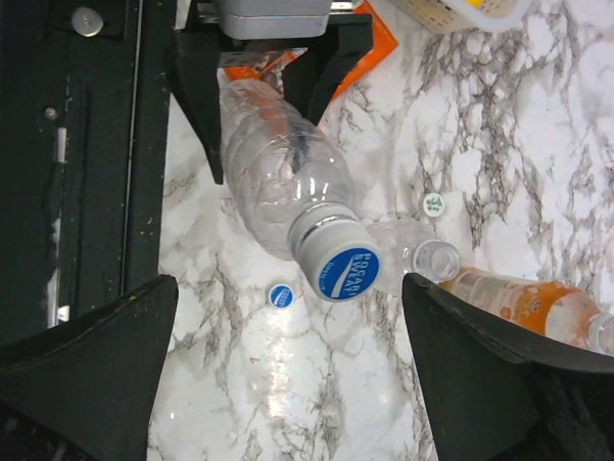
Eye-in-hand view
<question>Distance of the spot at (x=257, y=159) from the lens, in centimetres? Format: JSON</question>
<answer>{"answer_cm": 18.7}</answer>
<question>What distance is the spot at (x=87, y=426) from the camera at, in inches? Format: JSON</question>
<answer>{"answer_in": 3.4}</answer>
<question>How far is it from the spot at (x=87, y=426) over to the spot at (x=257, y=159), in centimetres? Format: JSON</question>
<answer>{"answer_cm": 12.8}</answer>
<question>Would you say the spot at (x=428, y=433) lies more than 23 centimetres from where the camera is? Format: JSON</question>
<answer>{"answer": true}</answer>
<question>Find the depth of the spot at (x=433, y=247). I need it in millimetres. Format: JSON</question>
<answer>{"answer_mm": 274}</answer>
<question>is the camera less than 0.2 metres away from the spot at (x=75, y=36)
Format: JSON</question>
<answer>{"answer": false}</answer>
